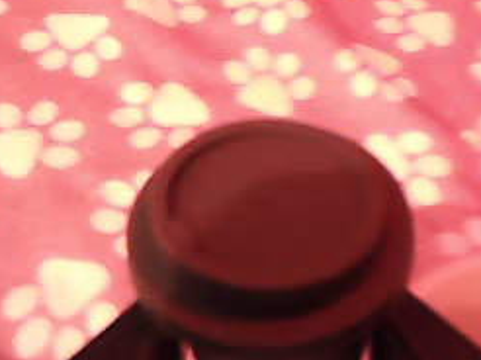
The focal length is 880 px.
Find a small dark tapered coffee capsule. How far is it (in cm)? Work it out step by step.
Pixel: (272, 231)
Endpoints: (186, 339), (395, 185)
Size in the image = sqrt((395 - 186)**2 + (339 - 185)**2) = 260 px
Physical size ~ 3.1 cm
Depth = focal length * physical size / size in the image = 880 * 3.1 / 260 = 10.5 cm
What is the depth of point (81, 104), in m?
0.299
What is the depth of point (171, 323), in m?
0.098
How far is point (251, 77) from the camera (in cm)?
32.0
